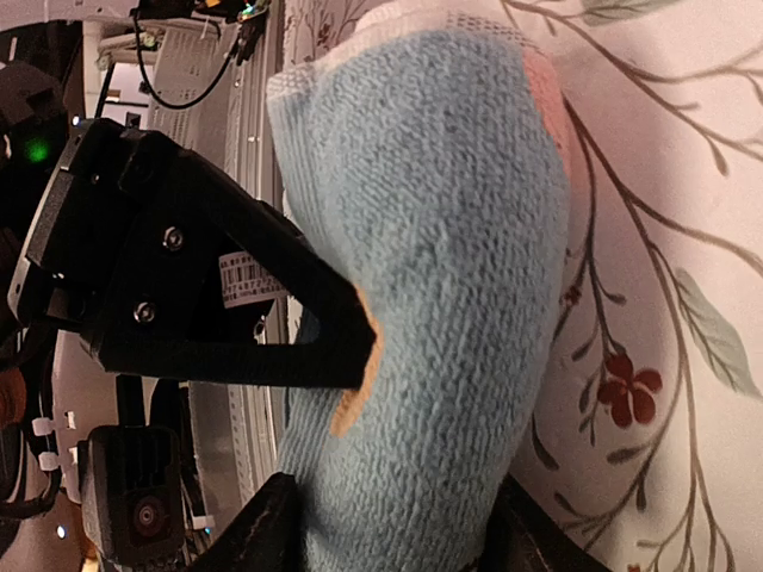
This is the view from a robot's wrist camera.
To get my fingers lined up with the blue towel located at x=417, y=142, which way and how far do I move sideways? The side offset from the fingertips to the blue towel works out to 0.005 m right.
How far must the jaws travel forward to reach the level of the blue towel? Counting only the direction the gripper points, the blue towel is ahead of the jaw tips by 0.011 m.
